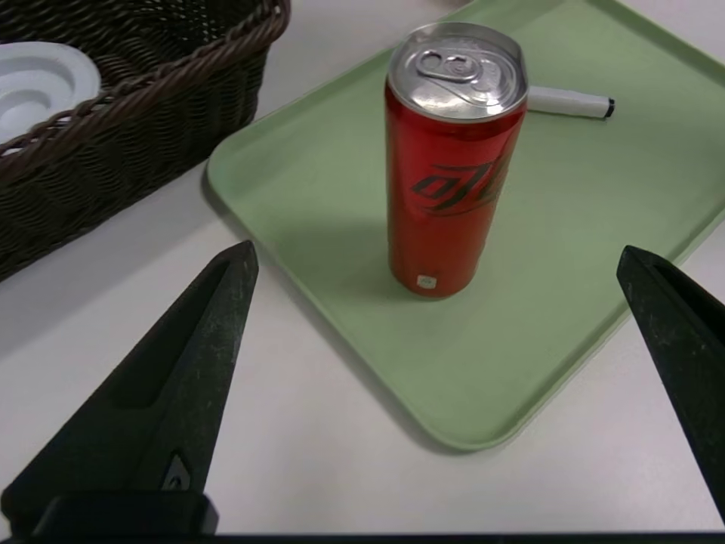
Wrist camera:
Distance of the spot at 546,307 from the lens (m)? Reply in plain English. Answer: Looks like 0.290 m.
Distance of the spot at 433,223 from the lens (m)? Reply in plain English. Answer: Looks like 0.221 m.
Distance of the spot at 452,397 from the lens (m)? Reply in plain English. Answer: Looks like 0.267 m.
